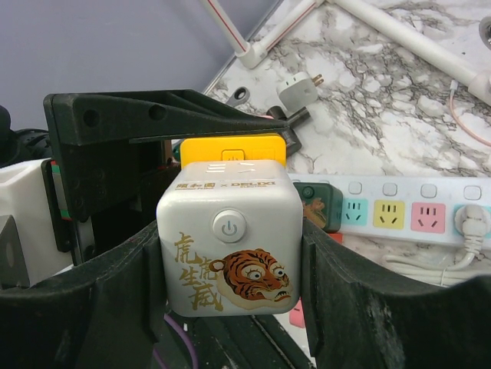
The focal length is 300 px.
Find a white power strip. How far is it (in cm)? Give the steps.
Location: (397, 207)
Edge pixels: (389, 238), (390, 176)
Apparent size = √((390 − 389)² + (238 − 176)²) = 62 px
True size ≈ 7.6 cm
Distance = focal length × true size ÷ apparent size = 300 × 7.6 ÷ 62 = 36.8 cm
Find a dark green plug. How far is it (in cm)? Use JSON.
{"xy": [321, 197], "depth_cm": 35.3}
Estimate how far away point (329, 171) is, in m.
0.458
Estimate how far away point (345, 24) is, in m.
0.532
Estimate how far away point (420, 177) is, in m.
0.360
